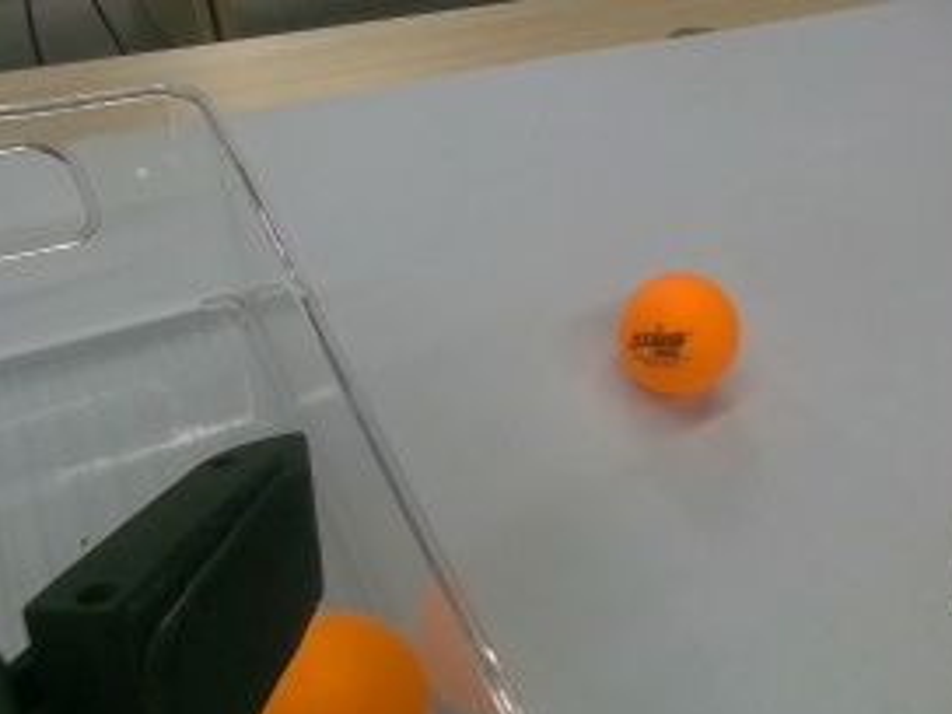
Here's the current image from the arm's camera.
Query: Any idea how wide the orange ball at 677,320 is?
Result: Around 3.7cm across.
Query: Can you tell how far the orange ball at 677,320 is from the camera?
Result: 23.4cm, roughly.
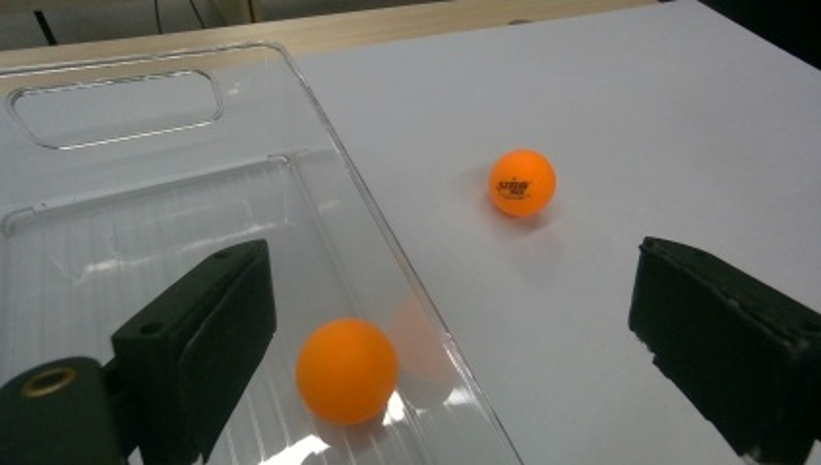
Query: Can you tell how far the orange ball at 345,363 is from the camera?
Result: 15.6cm, roughly.
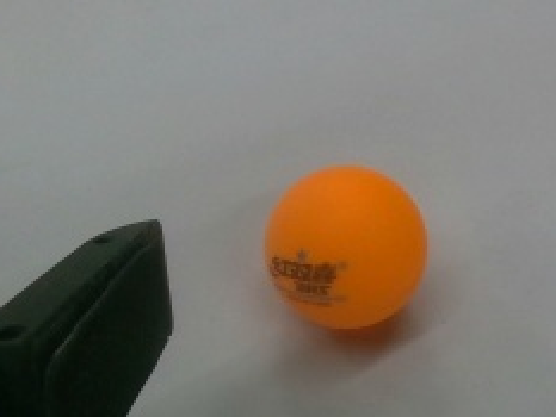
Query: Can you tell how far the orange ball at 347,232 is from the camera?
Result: 11.3cm, roughly.
